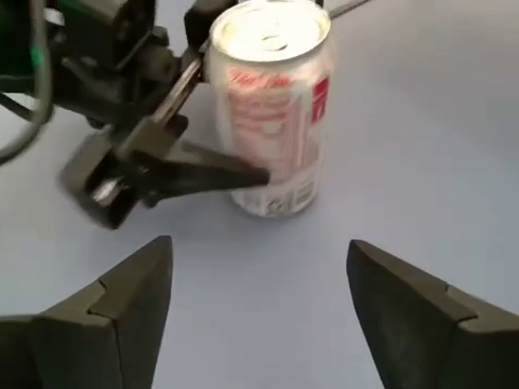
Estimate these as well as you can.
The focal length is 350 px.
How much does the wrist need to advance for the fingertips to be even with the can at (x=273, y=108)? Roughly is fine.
3in

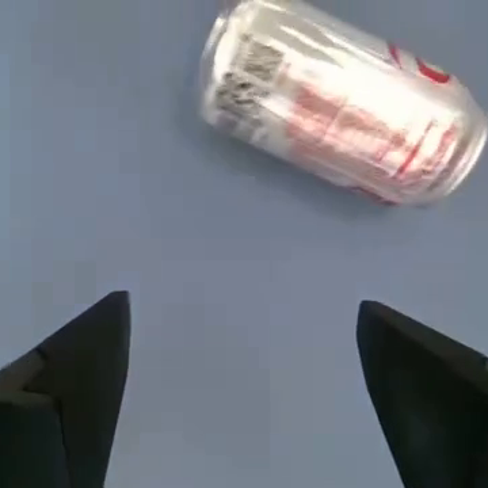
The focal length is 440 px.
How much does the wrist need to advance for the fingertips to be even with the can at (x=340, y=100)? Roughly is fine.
4in

